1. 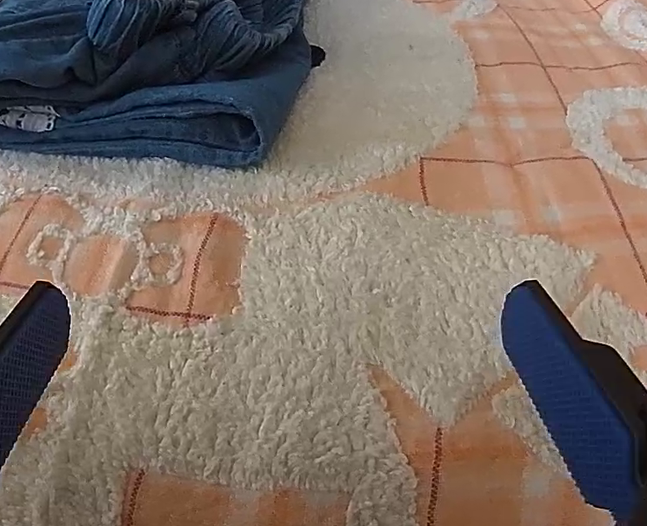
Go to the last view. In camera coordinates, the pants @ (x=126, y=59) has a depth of 0.200 meters.
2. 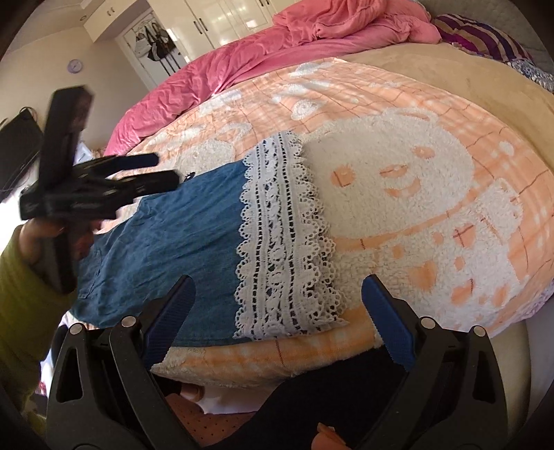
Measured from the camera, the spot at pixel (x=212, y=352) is 0.151 meters away.
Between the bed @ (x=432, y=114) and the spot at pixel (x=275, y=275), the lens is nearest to the spot at pixel (x=275, y=275).
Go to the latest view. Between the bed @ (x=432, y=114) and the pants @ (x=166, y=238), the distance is 0.376 meters.
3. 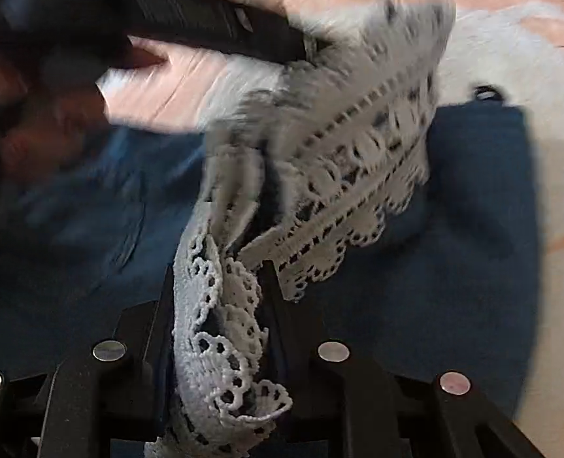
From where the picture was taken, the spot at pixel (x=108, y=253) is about 0.201 meters away.
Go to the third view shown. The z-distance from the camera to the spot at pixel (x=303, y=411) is 0.070 meters.
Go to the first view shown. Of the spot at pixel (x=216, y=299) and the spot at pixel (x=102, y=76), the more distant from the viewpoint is the spot at pixel (x=102, y=76).
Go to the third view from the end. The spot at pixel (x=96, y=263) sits 0.176 meters from the camera.
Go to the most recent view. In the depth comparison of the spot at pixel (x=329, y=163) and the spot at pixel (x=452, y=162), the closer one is the spot at pixel (x=329, y=163).
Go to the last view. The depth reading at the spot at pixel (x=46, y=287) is 0.193 meters.
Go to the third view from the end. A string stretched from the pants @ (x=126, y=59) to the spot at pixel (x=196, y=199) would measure 0.069 meters.
